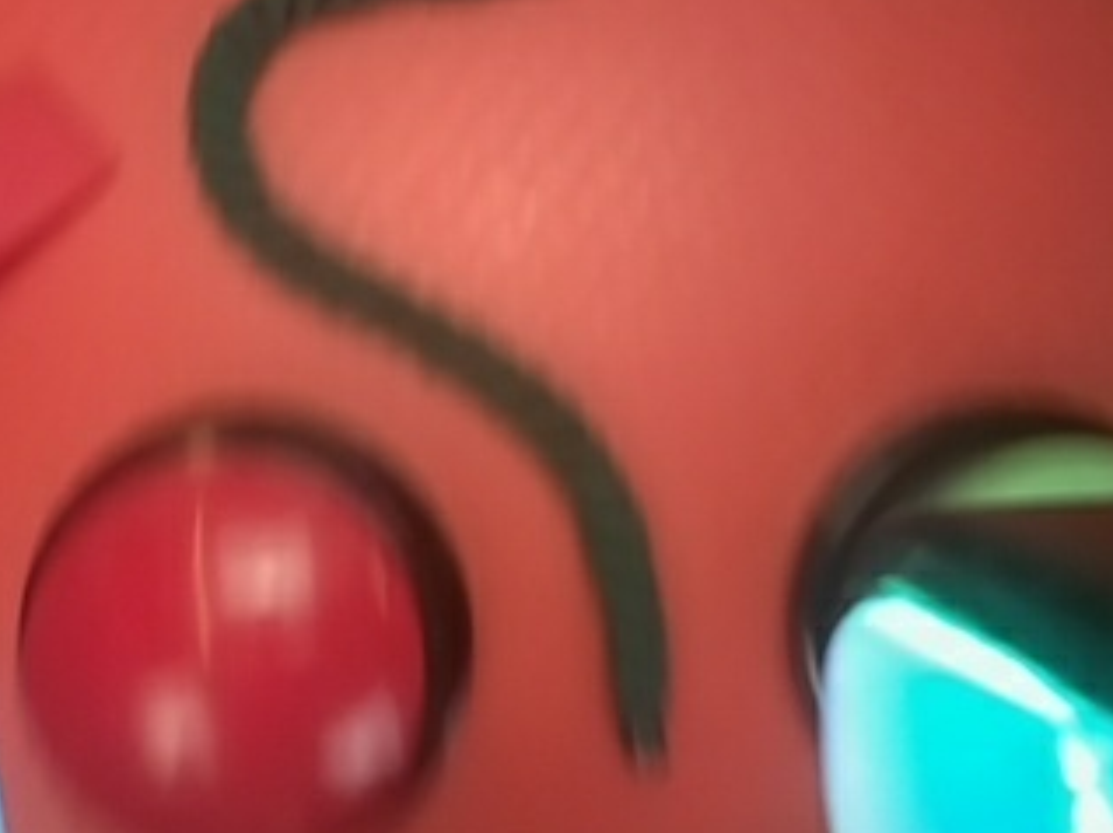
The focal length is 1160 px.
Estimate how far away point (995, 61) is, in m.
0.245
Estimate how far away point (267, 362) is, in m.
0.235
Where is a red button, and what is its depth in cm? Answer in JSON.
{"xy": [236, 680], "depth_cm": 20.0}
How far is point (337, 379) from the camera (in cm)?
23.5
